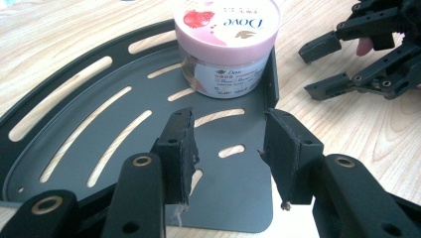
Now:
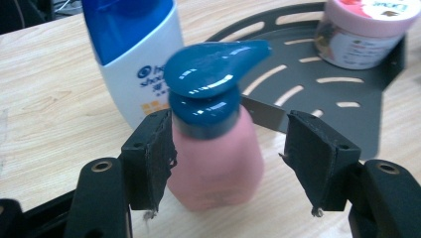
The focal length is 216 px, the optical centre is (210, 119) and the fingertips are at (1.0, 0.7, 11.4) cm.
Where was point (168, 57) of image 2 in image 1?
out of view
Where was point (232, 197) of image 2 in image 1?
out of view
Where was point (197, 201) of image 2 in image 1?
out of view
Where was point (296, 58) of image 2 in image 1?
[164, 95]
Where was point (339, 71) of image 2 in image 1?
[216, 104]
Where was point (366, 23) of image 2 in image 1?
[222, 52]
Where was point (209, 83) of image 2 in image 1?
out of view
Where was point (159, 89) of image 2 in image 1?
out of view
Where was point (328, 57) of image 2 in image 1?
[199, 88]
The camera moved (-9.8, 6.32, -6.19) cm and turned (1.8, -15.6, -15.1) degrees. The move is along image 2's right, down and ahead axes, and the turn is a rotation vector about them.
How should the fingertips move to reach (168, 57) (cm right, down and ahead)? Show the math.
In image 1: out of view, so can't triangulate
Depth ≈ 13.2 cm
Right of the camera = (x − centre x) × depth ÷ focal length = (168 − 210) × 13.2 ÷ 216 = -2.6 cm
Down from the camera = (y − centre y) × depth ÷ focal length = (57 − 119) × 13.2 ÷ 216 = -3.8 cm
Offset = (right, down, depth) − fingertips = (-2.6, -3.8, 13.2) − (1.0, 0.7, 11.4) = (-3.6, -4.5, 1.8) cm
Is that point where the fingertips would close? no
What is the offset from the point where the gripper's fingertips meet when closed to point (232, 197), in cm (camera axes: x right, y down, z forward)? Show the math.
In image 1: out of view, so can't triangulate
Depth ≈ 17.7 cm
Right of the camera = (x − centre x) × depth ÷ focal length = (232 − 210) × 17.7 ÷ 216 = 1.8 cm
Down from the camera = (y − centre y) × depth ÷ focal length = (197 − 119) × 17.7 ÷ 216 = 6.4 cm
Offset = (right, down, depth) − fingertips = (1.8, 6.4, 17.7) − (1.0, 0.7, 11.4) = (0.8, 5.7, 6.3) cm
Is that point where the fingertips would close? no
